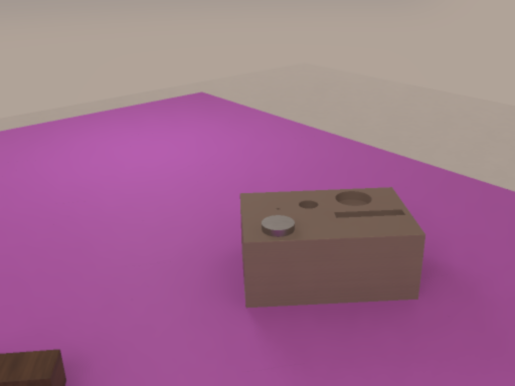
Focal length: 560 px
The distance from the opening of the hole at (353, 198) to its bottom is 1cm.
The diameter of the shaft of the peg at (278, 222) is 3cm.
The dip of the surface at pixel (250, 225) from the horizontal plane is 0 deg.
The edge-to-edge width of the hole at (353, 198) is 4cm.
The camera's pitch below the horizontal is 24 deg.
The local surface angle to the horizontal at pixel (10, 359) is 0 deg.
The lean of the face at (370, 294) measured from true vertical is 0 deg.
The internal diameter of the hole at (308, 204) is 2cm.
